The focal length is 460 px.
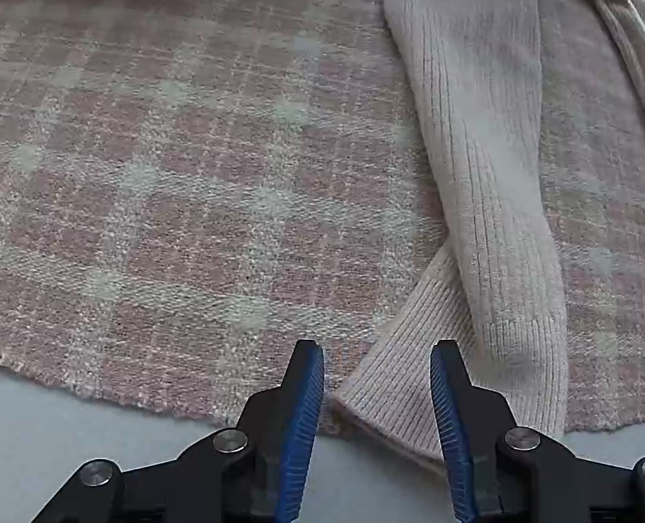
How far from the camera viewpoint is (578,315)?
156 mm

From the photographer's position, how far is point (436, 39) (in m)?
0.179

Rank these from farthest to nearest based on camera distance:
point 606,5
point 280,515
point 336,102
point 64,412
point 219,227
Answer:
point 606,5, point 336,102, point 219,227, point 64,412, point 280,515

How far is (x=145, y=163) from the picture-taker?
145 millimetres

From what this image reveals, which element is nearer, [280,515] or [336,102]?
[280,515]

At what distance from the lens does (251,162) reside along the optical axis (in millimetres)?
153

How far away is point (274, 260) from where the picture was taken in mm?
143

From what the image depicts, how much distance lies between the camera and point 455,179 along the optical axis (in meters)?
0.150

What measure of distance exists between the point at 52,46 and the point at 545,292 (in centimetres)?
21.6

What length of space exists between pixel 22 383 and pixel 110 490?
0.247 feet

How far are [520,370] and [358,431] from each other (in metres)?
0.053

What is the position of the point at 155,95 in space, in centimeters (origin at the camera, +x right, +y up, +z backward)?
(-6.4, 6.1, -15.5)

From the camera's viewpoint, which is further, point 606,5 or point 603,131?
point 606,5

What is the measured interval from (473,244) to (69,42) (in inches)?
7.15

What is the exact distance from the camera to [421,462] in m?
0.125

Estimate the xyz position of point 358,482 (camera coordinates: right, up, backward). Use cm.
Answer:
(0.9, -6.6, -12.4)

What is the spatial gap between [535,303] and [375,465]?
0.233 ft

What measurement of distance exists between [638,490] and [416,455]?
0.075 m

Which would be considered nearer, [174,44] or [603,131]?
[174,44]

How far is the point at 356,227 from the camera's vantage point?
15.1cm

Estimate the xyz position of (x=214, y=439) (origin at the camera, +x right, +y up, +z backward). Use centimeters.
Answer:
(-2.1, -3.4, -8.0)

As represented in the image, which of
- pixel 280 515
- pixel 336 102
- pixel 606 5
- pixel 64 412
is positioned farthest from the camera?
pixel 606 5

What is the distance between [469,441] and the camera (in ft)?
0.256
